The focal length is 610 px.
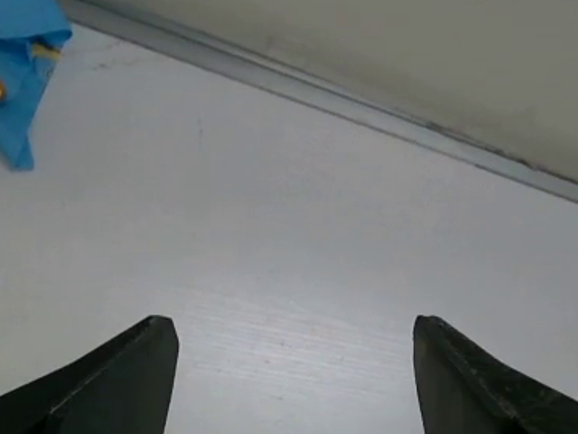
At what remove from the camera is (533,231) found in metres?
0.640

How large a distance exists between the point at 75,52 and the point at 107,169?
105 millimetres

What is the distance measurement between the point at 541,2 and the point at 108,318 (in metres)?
0.414

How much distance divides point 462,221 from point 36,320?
39.8 cm

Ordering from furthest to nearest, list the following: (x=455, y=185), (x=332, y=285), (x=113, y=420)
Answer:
1. (x=455, y=185)
2. (x=332, y=285)
3. (x=113, y=420)

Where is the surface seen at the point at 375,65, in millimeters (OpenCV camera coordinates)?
(81, -142, 583)

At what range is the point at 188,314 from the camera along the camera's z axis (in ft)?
1.560

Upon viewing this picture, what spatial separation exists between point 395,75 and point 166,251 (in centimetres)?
27.7

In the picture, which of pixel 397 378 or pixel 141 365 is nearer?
pixel 141 365

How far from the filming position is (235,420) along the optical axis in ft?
1.507

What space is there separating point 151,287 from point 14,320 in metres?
0.097

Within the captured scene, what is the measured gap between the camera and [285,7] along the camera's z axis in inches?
20.93

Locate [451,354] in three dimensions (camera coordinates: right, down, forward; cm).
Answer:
(3.0, 2.5, 11.0)

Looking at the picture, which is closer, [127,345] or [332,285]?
[127,345]

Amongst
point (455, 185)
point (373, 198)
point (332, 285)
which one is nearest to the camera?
point (332, 285)

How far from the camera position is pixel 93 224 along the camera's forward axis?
0.474 m

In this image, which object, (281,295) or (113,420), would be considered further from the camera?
(281,295)

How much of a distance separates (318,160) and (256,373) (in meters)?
0.205

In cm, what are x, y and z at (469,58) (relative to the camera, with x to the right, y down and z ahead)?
(16.3, -14.2, 55.6)

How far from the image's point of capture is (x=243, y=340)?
0.484 metres

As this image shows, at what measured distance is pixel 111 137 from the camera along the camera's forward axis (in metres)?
0.504

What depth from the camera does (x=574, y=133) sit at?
632 mm

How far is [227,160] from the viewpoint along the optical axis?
535 millimetres
